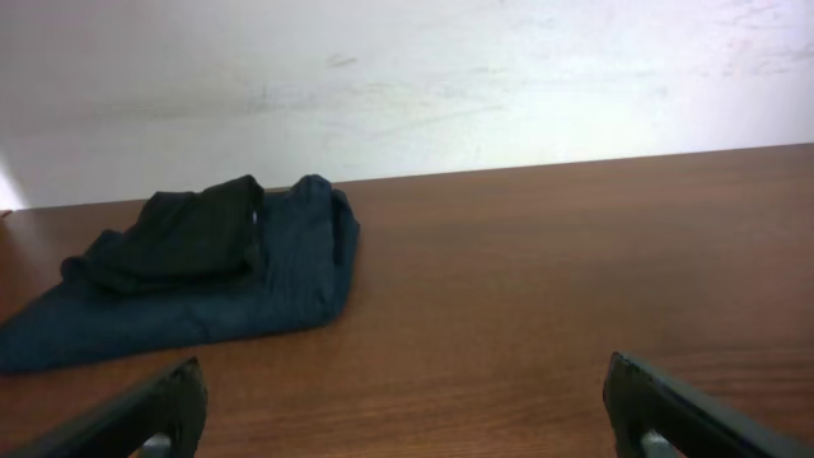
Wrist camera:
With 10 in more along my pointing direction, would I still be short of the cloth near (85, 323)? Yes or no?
No
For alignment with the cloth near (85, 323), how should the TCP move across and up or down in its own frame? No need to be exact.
10 in left, then 5 in down
